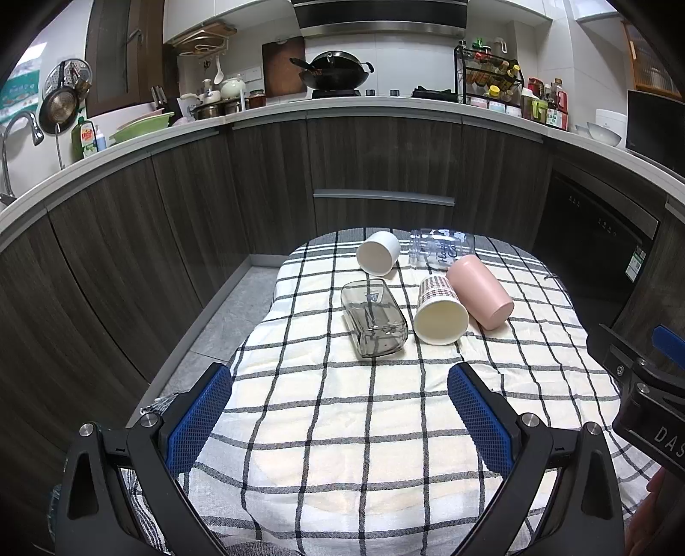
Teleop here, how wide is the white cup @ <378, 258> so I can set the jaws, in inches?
2.6 in.
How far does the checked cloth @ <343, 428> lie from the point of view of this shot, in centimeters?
25.2 cm.
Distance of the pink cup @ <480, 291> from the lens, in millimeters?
343 mm.
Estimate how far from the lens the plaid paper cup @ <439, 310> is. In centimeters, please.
31.4 cm.
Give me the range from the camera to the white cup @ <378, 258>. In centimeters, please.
44.9 cm.
